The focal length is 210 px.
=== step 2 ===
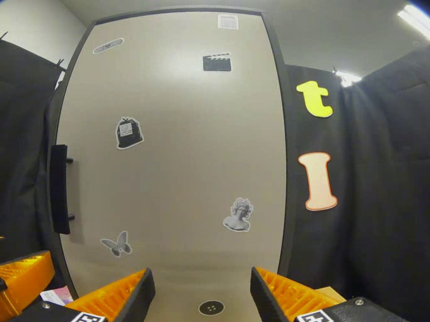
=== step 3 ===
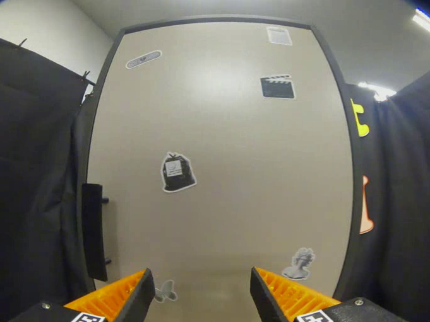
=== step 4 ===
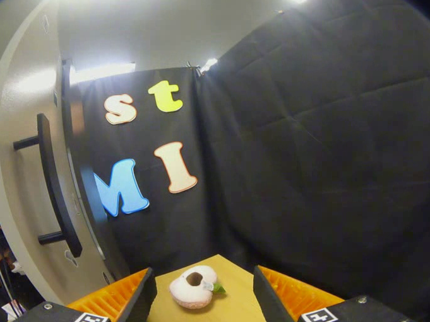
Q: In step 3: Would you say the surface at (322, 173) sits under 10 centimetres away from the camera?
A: nope
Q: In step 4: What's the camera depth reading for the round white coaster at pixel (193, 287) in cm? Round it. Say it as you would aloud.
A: fifty centimetres
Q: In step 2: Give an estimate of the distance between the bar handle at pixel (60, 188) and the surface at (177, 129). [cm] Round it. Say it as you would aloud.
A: twenty centimetres
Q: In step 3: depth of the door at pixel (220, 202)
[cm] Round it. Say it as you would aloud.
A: twenty-three centimetres
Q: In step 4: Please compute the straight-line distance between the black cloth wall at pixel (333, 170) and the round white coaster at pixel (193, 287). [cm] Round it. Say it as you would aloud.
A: sixty-seven centimetres
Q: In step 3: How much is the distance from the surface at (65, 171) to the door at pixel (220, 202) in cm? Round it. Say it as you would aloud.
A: ninety-nine centimetres
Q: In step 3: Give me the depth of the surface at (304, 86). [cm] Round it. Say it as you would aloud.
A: twenty-five centimetres
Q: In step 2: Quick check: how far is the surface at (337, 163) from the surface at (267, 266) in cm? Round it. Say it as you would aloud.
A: seventy-eight centimetres
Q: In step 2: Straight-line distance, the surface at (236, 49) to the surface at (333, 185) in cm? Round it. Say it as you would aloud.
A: eighty-two centimetres
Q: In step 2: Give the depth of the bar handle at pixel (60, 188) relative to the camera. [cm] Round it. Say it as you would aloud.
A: twenty-two centimetres
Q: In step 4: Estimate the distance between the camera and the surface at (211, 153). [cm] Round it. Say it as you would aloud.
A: one hundred seventeen centimetres
